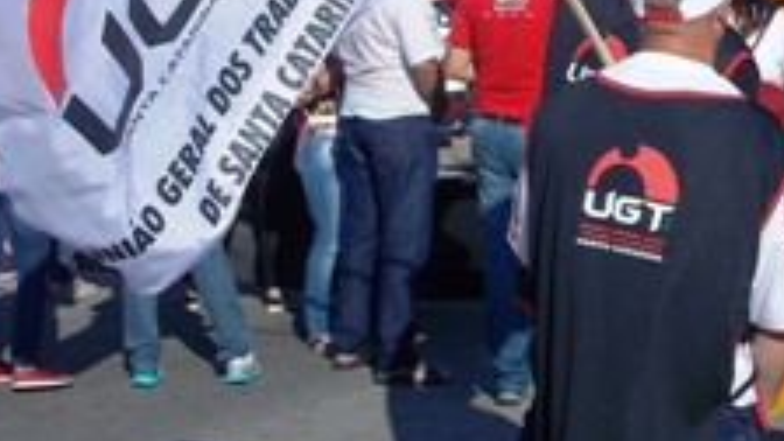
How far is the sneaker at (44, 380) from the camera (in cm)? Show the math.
Edges: (9, 379), (72, 379)
Physical size across the line of sight: about 23.3 cm
Size in the image = 72 - 9 = 63 px
Focal length: about 1860 px
Depth = focal length * physical size / size in the image = 1860 * 23.3 / 63 = 687.9 cm
